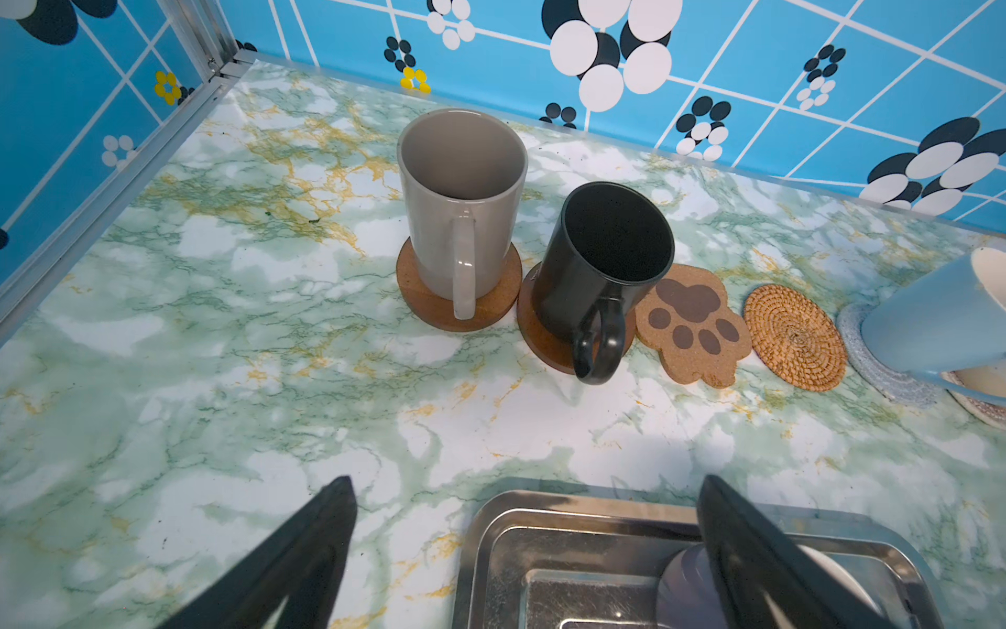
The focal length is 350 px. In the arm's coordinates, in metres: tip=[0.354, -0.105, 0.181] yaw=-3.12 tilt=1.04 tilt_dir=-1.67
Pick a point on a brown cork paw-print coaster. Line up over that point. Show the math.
Brown cork paw-print coaster: pixel (689, 326)
Where the gripper would land: (474, 517)
Error right in the picture ≈ 0.194 m
Error up in the picture ≈ 0.144 m
Picture right, in the arm's axes = (cos(yaw), sin(yaw)) = (cos(-3.12), sin(-3.12)) = (-1.000, -0.022)
Picture up, in the arm's axes = (-sin(yaw), cos(yaw)) = (0.022, -1.000)
Move = error right × picture right + error up × picture up = 0.194 × (-1.000, -0.022) + 0.144 × (0.022, -1.000) = (-0.191, -0.148) m
New position = tip + move = (0.354, -0.105) + (-0.191, -0.148) = (0.163, -0.253) m
Length of the move = √((-0.191)² + (-0.148)²) = 0.242 m
Lined up before the move (within 0.02 m)? 0.242 ≥ 0.02, so no
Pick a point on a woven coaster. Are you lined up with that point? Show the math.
Woven coaster: pixel (794, 335)
Where the gripper would land: (474, 517)
Error right in the picture ≈ 0.309 m
Error up in the picture ≈ 0.143 m
Picture right, in the arm's axes = (cos(yaw), sin(yaw)) = (cos(-3.12), sin(-3.12)) = (-1.000, -0.022)
Picture up, in the arm's axes = (-sin(yaw), cos(yaw)) = (0.022, -1.000)
Move = error right × picture right + error up × picture up = 0.309 × (-1.000, -0.022) + 0.143 × (0.022, -1.000) = (-0.306, -0.150) m
New position = tip + move = (0.354, -0.105) + (-0.306, -0.150) = (0.048, -0.255) m
Length of the move = √((-0.306)² + (-0.150)²) = 0.341 m
Lined up (within 0.02 m)? 0.341 ≥ 0.02, so no
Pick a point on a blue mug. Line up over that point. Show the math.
Blue mug: pixel (938, 328)
Where the gripper would land: (474, 517)
Error right in the picture ≈ 0.384 m
Error up in the picture ≈ 0.124 m
Picture right, in the arm's axes = (cos(yaw), sin(yaw)) = (cos(-3.12), sin(-3.12)) = (-1.000, -0.022)
Picture up, in the arm's axes = (-sin(yaw), cos(yaw)) = (0.022, -1.000)
Move = error right × picture right + error up × picture up = 0.384 × (-1.000, -0.022) + 0.124 × (0.022, -1.000) = (-0.381, -0.132) m
New position = tip + move = (0.354, -0.105) + (-0.381, -0.132) = (-0.027, -0.237) m
Length of the move = √((-0.381)² + (-0.132)²) = 0.403 m
Lined up before the move (within 0.02 m)? 0.403 ≥ 0.02, so no
